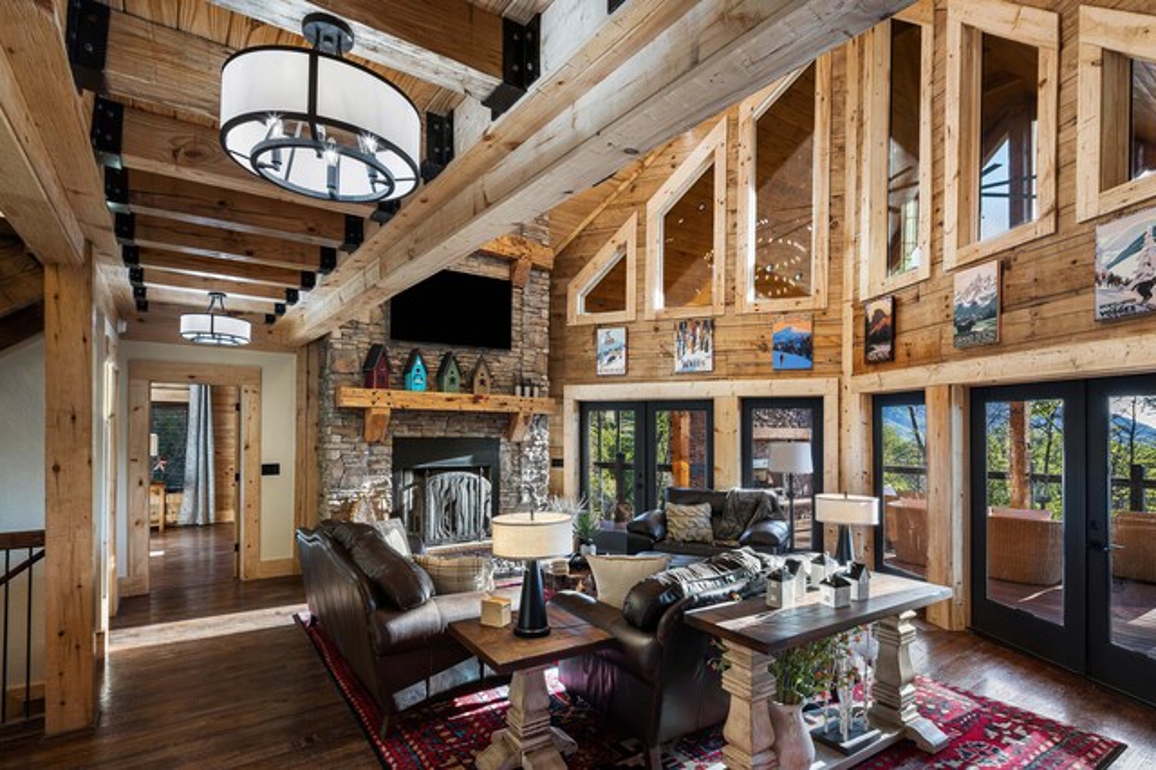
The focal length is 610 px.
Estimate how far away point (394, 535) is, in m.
4.799
